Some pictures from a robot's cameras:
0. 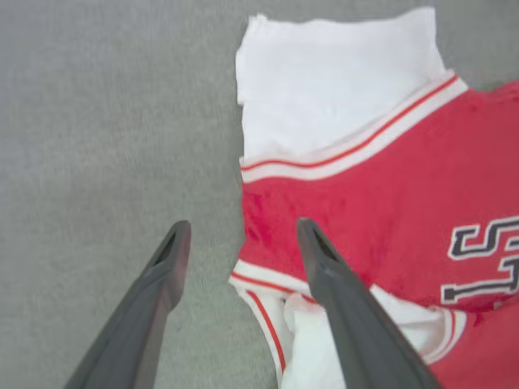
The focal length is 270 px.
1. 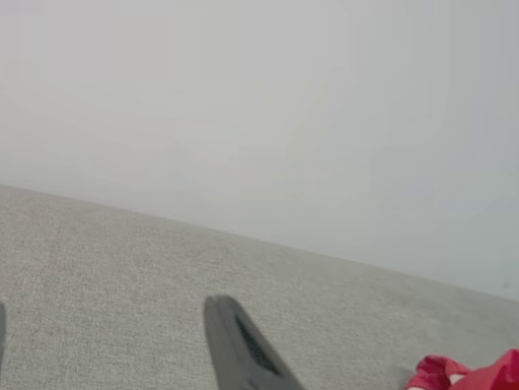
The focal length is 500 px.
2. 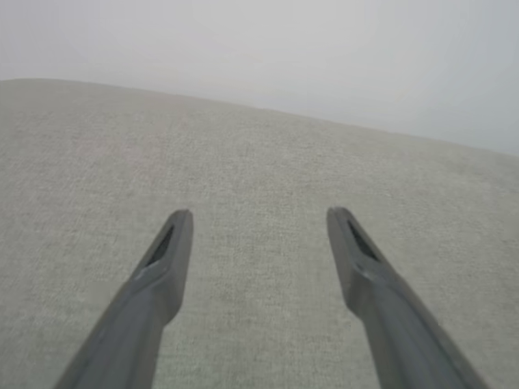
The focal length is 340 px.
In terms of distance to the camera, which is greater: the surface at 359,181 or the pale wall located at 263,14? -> Of the surface at 359,181 and the pale wall located at 263,14, the more distant from the viewpoint is the pale wall located at 263,14.
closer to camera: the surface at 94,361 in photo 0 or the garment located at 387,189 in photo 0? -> In the comparison between the surface at 94,361 in photo 0 and the garment located at 387,189 in photo 0, the closer to the camera is the surface at 94,361 in photo 0.
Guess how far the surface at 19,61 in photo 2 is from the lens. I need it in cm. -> The camera sees the surface at 19,61 in photo 2 at a depth of 52.4 centimetres.
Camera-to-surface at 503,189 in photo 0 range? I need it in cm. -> The z-distance from the camera to the surface at 503,189 in photo 0 is 19.5 centimetres.
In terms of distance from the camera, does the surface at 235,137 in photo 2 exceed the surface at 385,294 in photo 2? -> yes
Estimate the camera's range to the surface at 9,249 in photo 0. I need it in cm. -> Seen from the camera, the surface at 9,249 in photo 0 lies at a depth of 20.6 centimetres.
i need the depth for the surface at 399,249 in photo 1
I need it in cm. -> The estimated depth of the surface at 399,249 in photo 1 from the camera is 80.5 centimetres.
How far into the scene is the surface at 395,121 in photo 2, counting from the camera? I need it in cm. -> From where the picture was taken, the surface at 395,121 in photo 2 is about 62.4 centimetres away.
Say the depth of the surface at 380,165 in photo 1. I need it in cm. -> Relative to the camera, the surface at 380,165 in photo 1 sits at a depth of 74.0 centimetres.
